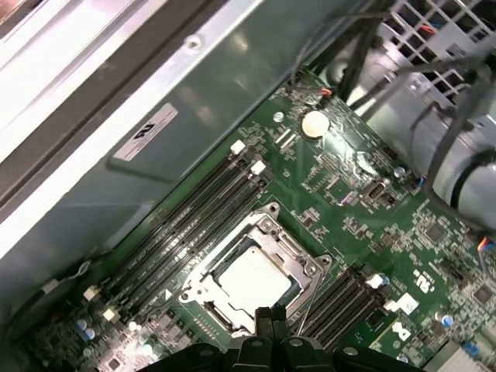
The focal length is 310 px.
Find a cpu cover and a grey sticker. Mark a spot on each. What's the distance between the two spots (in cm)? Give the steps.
Cpu cover: at (310, 267), depth ≈ 22.4 cm
Grey sticker: at (148, 132), depth ≈ 12.6 cm
Offset in the image plane ≈ 11.8 cm
Depth offset = 22.4 − 12.6 = 9.8 cm
Total distance = √(offset in the image plane² + depth offset²) = √(11.8² + 9.8²) = 15.3 cm
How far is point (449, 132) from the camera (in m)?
0.172
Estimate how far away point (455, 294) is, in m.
0.229
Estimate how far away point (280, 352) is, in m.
0.106
